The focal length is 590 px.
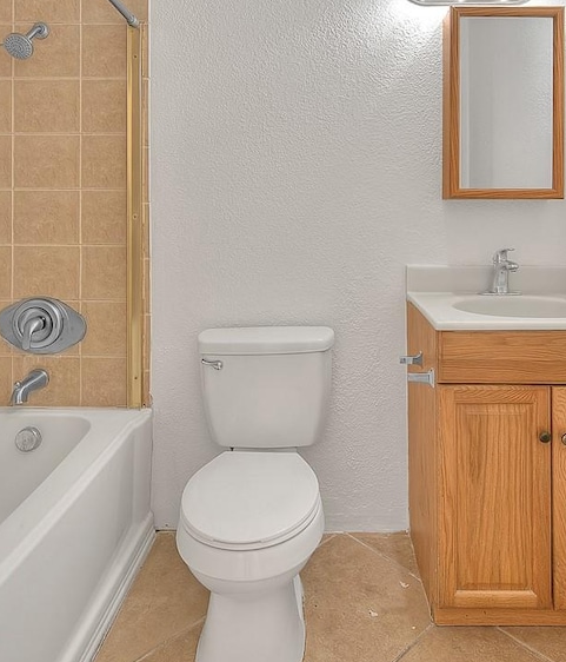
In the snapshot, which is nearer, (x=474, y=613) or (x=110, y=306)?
(x=474, y=613)

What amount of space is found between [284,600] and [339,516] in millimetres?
697

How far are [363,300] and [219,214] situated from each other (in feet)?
1.89

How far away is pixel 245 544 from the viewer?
128 cm

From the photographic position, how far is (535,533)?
1504mm

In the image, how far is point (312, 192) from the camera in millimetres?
2021

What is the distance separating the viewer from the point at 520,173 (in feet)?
6.35

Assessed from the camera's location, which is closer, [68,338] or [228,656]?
[228,656]

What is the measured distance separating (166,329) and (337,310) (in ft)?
1.97

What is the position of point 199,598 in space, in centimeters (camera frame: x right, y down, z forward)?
(-24, 79, 171)

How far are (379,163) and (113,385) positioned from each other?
1.19 meters

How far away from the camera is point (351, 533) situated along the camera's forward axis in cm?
209

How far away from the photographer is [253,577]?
128cm

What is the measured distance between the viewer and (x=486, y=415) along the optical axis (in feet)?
4.94

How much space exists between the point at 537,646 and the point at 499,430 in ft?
1.86

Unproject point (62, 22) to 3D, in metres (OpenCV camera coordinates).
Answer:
(-0.72, -1.01, 1.98)

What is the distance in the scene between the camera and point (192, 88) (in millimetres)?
2017

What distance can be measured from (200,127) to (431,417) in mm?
1228

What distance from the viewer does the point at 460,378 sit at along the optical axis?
1.50 m

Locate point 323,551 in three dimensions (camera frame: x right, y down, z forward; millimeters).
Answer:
(136, 748, 1971)

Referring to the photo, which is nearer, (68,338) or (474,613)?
(474,613)
